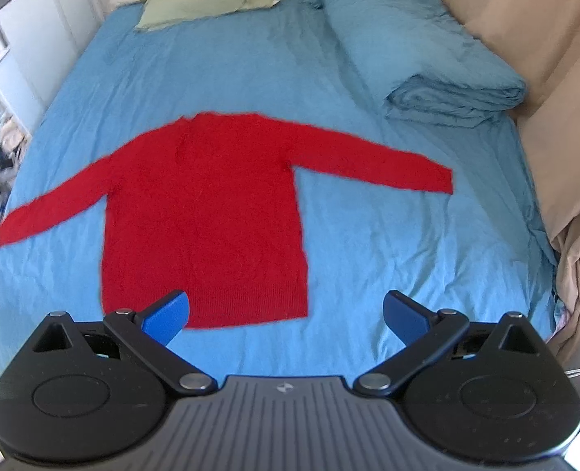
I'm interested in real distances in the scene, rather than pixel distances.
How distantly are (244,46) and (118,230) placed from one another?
2.804 feet

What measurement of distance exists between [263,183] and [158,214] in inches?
9.92

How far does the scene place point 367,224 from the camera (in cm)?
65.7

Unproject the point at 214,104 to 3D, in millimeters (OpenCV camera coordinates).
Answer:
(-227, -398, 843)

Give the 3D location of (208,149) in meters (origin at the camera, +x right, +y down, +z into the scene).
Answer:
(-0.210, -0.220, 0.741)

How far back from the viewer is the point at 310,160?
0.721m

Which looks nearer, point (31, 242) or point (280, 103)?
point (31, 242)

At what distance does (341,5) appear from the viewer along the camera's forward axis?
0.945 meters

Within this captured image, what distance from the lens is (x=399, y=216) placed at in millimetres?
658

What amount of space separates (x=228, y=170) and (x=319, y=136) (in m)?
0.251

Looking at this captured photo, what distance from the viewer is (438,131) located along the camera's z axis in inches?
31.15

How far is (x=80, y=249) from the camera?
24.17 inches

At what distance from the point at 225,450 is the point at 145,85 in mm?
1154

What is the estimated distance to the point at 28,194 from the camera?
661 millimetres

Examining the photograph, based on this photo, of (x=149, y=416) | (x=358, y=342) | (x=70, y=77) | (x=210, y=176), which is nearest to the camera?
(x=149, y=416)

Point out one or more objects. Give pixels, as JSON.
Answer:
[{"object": "beige curtain", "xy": [546, 92]}]

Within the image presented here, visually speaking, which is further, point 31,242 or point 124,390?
point 31,242

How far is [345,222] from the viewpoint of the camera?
658 mm
